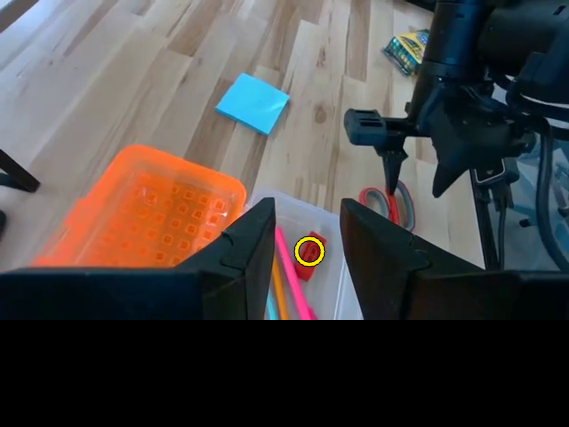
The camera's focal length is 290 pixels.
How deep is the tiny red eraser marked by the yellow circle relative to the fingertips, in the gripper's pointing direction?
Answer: 165 mm
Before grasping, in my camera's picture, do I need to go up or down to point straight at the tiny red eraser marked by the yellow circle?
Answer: down
